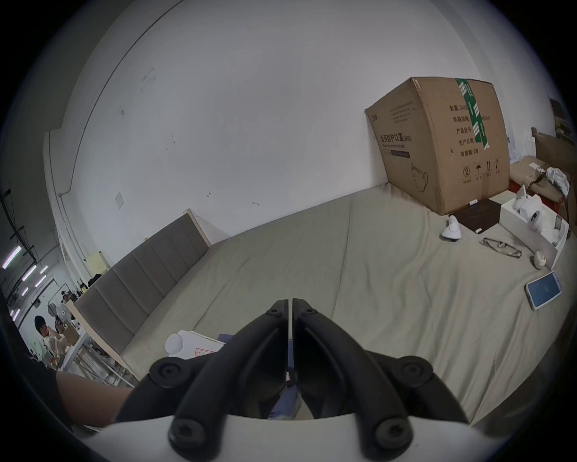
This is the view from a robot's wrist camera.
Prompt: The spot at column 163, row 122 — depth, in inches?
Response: Approximately 39.0 inches.

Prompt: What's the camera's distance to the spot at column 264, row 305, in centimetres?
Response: 48.4 centimetres or so.

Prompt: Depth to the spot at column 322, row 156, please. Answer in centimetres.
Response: Looks like 100.5 centimetres.

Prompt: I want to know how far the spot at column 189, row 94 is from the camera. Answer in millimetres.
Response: The spot at column 189, row 94 sits about 877 millimetres away.

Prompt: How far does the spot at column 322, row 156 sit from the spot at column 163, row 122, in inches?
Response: 52.9 inches or so.

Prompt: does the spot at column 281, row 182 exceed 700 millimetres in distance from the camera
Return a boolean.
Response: true

